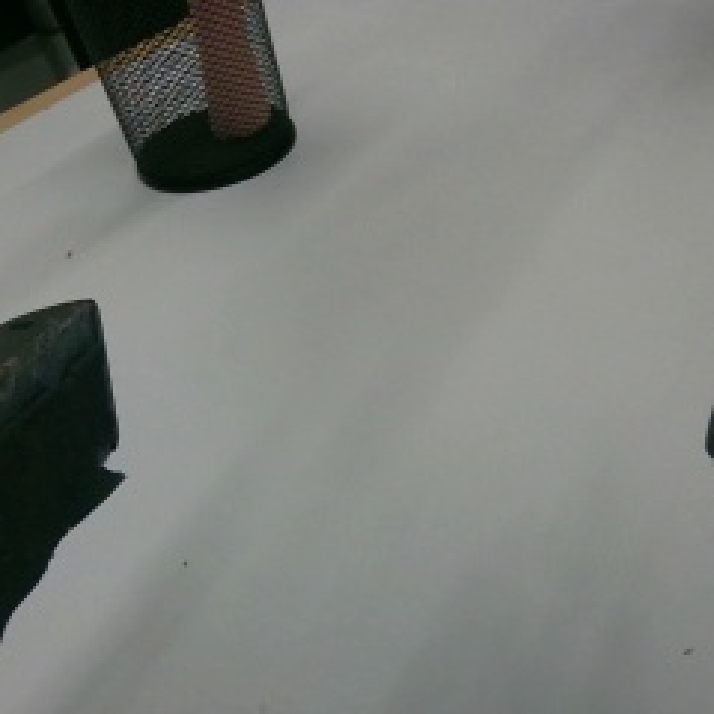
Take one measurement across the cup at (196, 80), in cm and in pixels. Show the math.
True size ≈ 7.7 cm
Opposite edges: (110, 103), (274, 60)
Size in the image = sqrt((274 - 110)^2 + (103 - 60)^2) = 170 px
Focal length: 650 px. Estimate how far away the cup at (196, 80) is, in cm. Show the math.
Depth = focal length * true size / size in the image = 650 * 7.7 / 170 = 29.4 cm
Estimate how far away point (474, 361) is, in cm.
19.9
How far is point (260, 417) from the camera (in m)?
0.196
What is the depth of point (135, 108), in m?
0.288
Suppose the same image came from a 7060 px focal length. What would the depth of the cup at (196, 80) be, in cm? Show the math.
Depth = focal length * true size / size in the image = 7060 * 7.7 / 170 = 319.8 cm
